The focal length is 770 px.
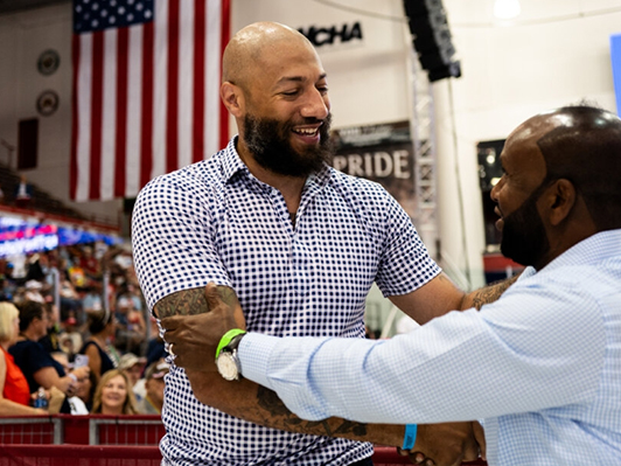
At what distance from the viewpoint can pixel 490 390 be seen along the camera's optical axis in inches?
46.3

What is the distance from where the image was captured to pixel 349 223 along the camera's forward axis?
178 cm

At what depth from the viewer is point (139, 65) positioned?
10.2m

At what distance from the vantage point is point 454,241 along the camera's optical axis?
45.0ft

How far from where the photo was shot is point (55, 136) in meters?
20.9

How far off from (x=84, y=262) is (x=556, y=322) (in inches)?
686

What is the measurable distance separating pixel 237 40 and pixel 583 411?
48.0 inches

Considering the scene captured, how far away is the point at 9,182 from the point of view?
20807 mm

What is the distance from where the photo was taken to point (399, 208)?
1.96 meters

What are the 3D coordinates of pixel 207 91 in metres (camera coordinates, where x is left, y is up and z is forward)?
(1.28, 1.75, 9.61)

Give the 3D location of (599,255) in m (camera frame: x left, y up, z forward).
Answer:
(-0.47, -0.04, 1.27)

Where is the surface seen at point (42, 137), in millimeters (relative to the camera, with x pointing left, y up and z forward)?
(7282, 2602, 21042)

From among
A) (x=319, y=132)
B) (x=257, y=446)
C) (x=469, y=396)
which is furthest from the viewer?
(x=319, y=132)

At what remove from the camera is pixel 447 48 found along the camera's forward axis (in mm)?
12283

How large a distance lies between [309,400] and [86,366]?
4795 mm

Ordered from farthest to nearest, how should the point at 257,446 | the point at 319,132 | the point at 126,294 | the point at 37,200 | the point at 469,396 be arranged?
1. the point at 37,200
2. the point at 126,294
3. the point at 319,132
4. the point at 257,446
5. the point at 469,396

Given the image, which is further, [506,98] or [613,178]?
[506,98]

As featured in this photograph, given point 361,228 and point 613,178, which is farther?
point 361,228

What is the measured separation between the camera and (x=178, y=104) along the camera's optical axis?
9796 millimetres

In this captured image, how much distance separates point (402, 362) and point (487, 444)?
0.80 feet

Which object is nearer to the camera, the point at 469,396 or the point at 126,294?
the point at 469,396

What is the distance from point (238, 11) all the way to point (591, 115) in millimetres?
15748

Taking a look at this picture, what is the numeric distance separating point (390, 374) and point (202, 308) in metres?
0.46
